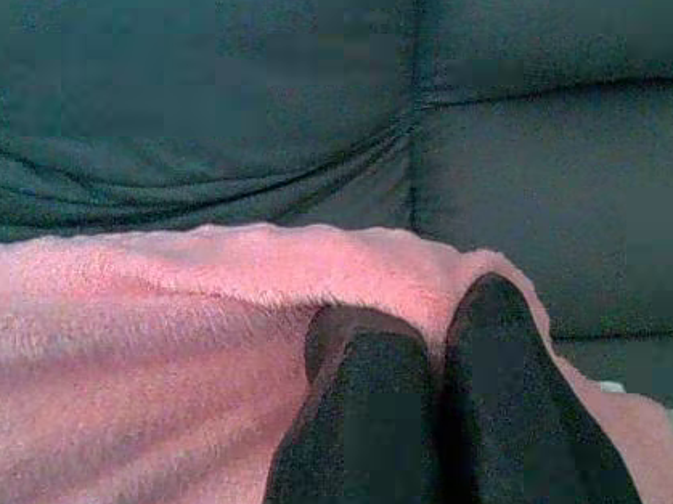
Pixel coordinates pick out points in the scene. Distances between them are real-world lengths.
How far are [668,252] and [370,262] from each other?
0.604 metres

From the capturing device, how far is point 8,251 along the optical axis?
0.122m

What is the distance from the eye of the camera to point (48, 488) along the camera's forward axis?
0.305ft

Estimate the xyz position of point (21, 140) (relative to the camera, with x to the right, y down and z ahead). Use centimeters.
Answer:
(-26.4, -9.4, 55.6)

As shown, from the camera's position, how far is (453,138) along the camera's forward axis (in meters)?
0.629

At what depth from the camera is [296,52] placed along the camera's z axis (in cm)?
55.0

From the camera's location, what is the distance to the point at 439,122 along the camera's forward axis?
63.4 centimetres

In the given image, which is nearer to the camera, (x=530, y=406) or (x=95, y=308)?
(x=530, y=406)

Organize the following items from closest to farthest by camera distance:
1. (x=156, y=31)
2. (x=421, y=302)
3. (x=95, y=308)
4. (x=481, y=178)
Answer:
(x=421, y=302)
(x=95, y=308)
(x=156, y=31)
(x=481, y=178)

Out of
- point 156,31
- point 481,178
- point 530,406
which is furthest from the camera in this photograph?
point 481,178

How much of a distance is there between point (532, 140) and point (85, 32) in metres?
0.404

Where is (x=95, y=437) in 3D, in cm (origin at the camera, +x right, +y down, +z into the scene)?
(-3.6, 2.8, 9.7)

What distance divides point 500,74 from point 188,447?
0.575 metres

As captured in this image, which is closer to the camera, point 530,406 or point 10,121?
point 530,406

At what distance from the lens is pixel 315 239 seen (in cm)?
10.3

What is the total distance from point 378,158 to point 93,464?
0.548m

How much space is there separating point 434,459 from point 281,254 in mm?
50

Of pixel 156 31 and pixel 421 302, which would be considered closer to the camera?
pixel 421 302

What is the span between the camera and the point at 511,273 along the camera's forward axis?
101 mm

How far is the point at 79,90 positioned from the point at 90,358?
491 millimetres

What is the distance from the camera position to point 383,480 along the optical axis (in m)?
0.057

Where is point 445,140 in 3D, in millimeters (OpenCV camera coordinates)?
(108, -110, 631)

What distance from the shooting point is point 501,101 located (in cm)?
62.5
